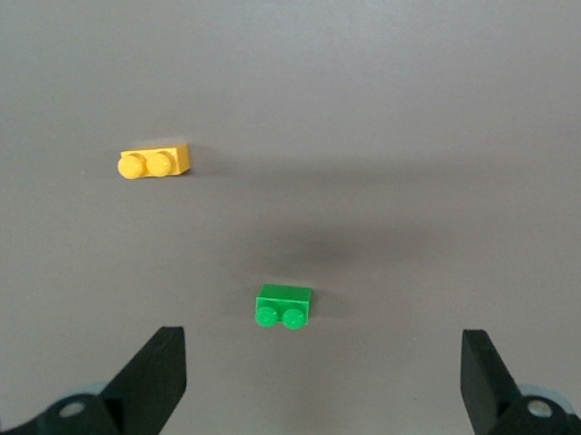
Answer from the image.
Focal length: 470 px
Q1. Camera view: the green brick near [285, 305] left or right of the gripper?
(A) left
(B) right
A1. A

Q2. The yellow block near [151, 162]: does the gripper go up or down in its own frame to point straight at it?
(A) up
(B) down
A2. A

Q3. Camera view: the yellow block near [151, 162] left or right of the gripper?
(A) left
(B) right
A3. A

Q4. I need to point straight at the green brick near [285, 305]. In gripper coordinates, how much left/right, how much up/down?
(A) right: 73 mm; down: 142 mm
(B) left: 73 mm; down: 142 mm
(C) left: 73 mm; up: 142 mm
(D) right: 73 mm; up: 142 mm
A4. B

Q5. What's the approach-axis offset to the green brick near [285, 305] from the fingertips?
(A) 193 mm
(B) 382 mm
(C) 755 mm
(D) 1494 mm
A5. B

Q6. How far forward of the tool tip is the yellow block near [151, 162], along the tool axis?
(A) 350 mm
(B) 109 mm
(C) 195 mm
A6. A

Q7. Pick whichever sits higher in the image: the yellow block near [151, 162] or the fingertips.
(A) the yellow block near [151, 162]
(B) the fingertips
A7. A

